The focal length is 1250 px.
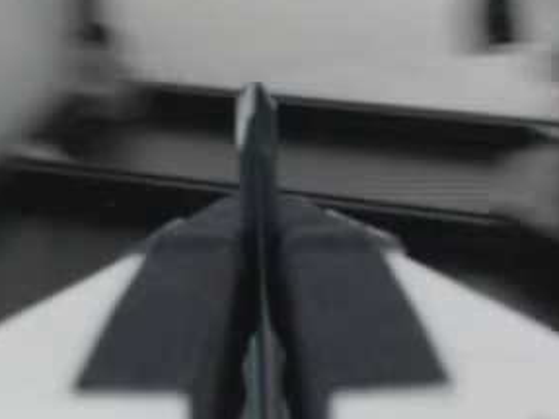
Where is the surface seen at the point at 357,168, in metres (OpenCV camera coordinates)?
(0.050, -0.027, 0.806)

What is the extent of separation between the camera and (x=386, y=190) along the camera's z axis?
775 mm

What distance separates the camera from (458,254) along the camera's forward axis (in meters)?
0.690

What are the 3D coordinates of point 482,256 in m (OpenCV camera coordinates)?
(0.112, 0.026, 0.691)

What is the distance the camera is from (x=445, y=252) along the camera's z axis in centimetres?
69.4

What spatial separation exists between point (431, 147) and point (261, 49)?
17.8 cm

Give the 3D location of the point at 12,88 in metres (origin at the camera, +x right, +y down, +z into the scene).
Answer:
(-0.175, -0.080, 0.816)

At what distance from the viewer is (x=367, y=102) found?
0.878 m

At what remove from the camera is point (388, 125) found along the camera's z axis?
0.859m

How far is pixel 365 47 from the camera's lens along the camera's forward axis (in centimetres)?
95.5

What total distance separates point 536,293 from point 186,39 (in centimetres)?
39.3

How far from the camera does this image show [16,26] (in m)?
0.814

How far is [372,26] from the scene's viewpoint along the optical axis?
37.31 inches

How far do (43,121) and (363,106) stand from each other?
0.722 feet

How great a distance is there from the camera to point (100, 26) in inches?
35.14
